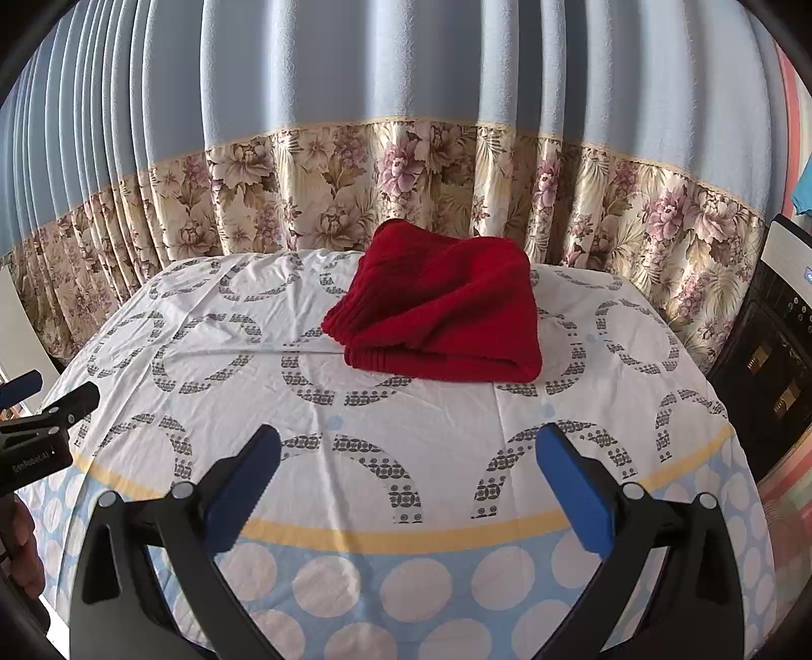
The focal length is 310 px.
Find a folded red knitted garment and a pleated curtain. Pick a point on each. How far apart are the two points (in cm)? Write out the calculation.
Folded red knitted garment: pixel (442, 305), depth ≈ 29.1 cm
Pleated curtain: pixel (406, 127), depth ≈ 49.8 cm
Gap across the image ≈ 36.6 cm
Depth gap = 49.8 - 29.1 = 20.7 cm
Total distance = sqrt(gap across the image^2 + depth gap^2) = sqrt(36.6^2 + 20.7^2) = 42.0 cm
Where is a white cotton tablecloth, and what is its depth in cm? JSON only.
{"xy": [406, 421], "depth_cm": 27.9}
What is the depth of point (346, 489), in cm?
22.4
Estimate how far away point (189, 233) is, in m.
0.705
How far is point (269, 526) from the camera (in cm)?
19.1
